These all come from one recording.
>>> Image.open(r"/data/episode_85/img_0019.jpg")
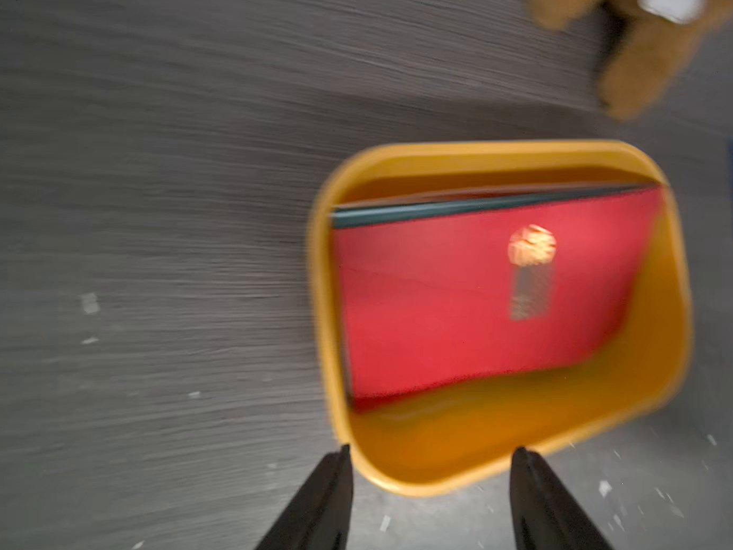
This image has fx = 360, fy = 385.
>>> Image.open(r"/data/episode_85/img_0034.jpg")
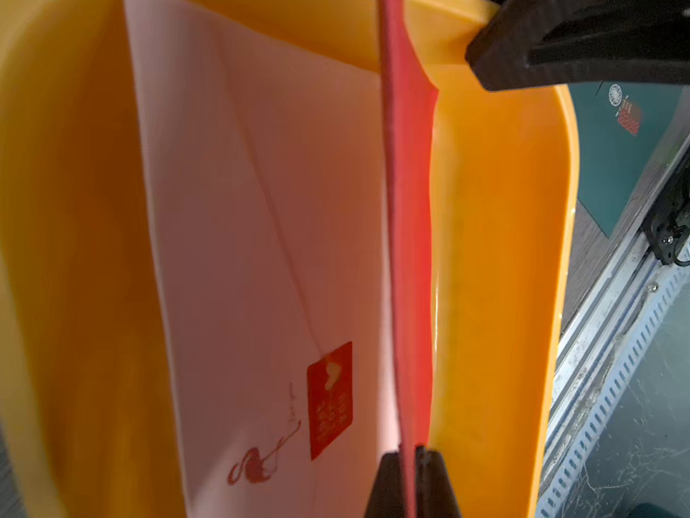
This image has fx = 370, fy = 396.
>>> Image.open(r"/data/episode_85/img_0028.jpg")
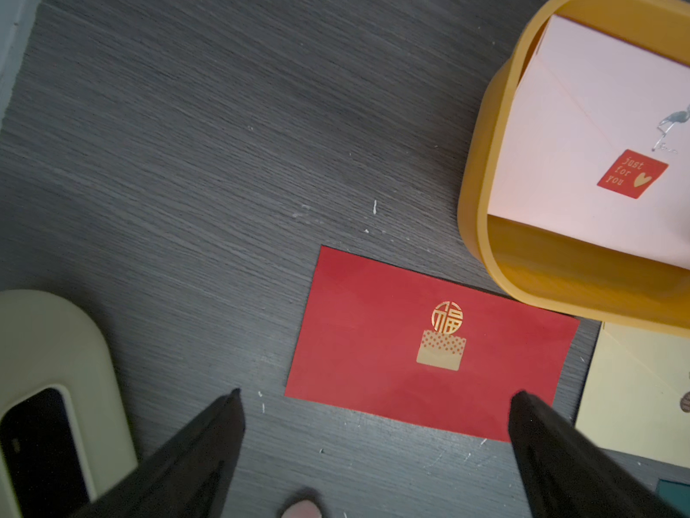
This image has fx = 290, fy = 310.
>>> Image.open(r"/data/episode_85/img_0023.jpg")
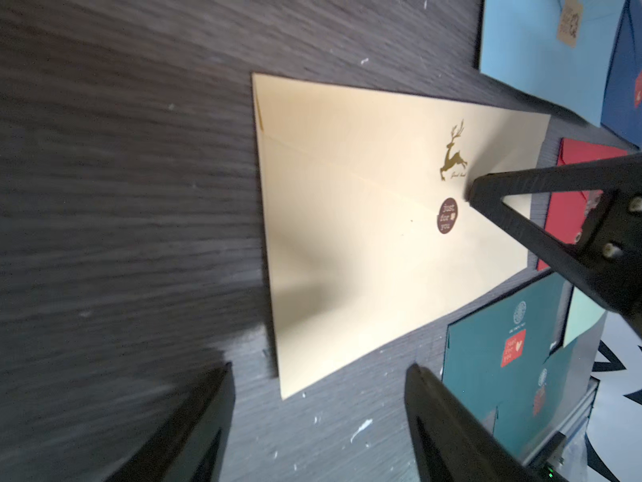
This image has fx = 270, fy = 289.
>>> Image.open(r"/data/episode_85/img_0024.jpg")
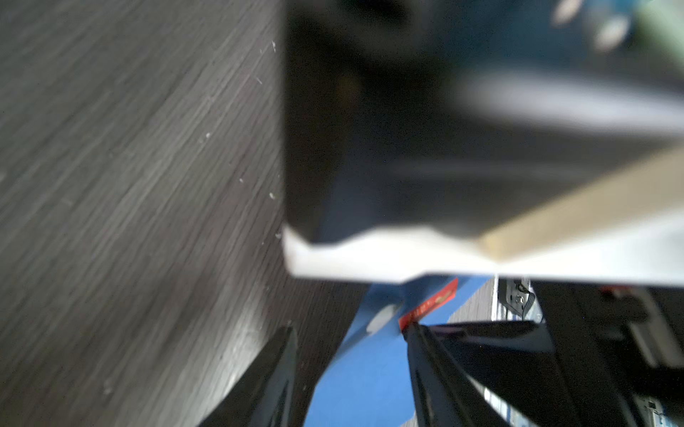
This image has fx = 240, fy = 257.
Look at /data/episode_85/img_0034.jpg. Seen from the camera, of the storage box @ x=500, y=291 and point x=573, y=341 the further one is point x=573, y=341.
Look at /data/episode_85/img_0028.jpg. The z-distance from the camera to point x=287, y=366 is 22.7 cm.
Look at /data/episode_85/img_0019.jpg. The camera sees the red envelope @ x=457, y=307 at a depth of 19.7 cm.
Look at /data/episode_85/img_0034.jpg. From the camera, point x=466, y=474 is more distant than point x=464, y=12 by 10.3 cm.
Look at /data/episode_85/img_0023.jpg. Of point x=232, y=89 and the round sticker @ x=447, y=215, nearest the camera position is point x=232, y=89.
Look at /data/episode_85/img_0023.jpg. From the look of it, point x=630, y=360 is 52.8 cm from the camera.
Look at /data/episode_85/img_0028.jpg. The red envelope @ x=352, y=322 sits 22.3 cm from the camera.
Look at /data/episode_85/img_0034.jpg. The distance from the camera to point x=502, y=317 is 18.8 cm.
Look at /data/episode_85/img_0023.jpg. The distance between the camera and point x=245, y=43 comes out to 7.7 cm.
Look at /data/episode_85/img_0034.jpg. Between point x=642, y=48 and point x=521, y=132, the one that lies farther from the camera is point x=521, y=132.
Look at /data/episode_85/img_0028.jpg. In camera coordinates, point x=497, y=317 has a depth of 22.5 cm.
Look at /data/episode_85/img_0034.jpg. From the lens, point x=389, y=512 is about 7.0 cm away.
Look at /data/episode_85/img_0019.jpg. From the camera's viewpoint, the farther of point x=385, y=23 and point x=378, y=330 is point x=385, y=23.
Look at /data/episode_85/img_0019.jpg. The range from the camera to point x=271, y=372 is 22.3 cm.
